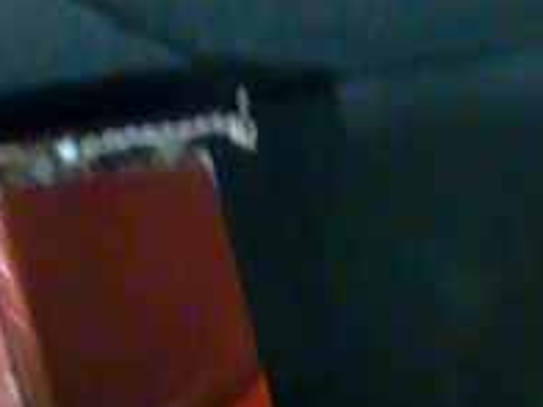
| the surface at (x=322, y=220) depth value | 9.6 centimeters. |
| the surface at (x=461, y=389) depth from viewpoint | 9.4 centimeters. |
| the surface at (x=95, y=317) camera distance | 7.7 centimeters. |
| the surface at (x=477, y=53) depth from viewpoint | 9.1 centimeters. |
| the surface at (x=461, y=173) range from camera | 9.3 centimeters. |
